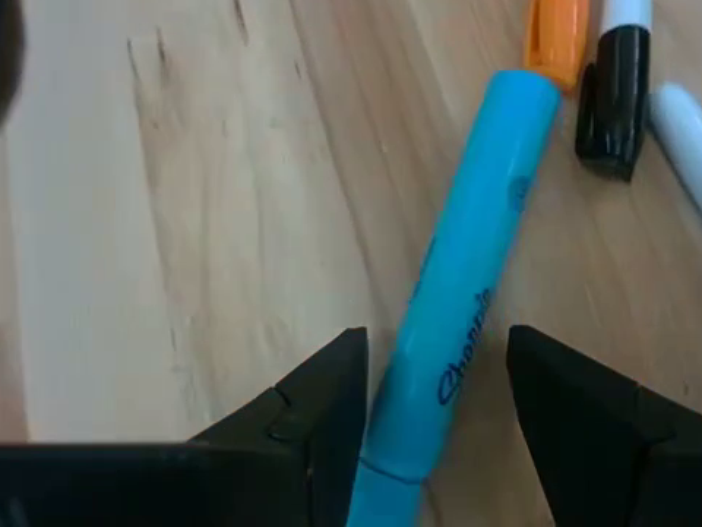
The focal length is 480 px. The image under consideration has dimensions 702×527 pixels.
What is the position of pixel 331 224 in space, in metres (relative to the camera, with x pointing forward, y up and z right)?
(0.127, 0.010, -0.005)

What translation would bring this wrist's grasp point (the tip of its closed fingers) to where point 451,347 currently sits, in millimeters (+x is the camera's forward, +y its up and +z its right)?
(-10, 2, 0)

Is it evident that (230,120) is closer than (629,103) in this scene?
No

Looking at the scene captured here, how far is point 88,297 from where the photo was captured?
0.455 ft

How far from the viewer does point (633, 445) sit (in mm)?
57

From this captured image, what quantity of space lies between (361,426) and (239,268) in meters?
0.057

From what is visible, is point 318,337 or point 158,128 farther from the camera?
point 158,128

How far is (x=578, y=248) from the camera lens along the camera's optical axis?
110 millimetres

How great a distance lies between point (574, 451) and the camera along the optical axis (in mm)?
73

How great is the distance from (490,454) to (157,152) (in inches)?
4.84

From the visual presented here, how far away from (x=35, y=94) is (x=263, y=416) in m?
0.149

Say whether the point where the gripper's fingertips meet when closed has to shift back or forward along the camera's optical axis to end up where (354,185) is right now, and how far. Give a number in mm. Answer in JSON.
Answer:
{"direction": "forward", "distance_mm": 20}

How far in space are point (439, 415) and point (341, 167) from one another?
2.74 inches

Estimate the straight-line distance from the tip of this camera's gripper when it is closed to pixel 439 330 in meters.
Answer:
0.012

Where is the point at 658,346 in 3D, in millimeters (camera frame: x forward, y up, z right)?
(101, -19, 70)

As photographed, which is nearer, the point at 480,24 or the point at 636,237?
the point at 636,237

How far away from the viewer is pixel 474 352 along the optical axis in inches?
4.35

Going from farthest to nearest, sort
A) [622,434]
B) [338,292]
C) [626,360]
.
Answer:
1. [338,292]
2. [626,360]
3. [622,434]

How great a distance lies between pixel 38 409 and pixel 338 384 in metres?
0.101

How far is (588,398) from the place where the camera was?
6.8 cm

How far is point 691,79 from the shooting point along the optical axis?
0.112 m

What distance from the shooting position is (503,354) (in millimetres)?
109

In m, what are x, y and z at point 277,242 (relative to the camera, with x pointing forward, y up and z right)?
(0.129, 0.006, -0.019)

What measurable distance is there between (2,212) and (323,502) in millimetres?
140

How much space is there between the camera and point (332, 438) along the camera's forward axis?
72 millimetres

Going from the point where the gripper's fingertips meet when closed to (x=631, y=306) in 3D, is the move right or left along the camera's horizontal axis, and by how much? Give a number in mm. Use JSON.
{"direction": "right", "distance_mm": 44}

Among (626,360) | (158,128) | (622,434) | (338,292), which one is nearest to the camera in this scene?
(622,434)
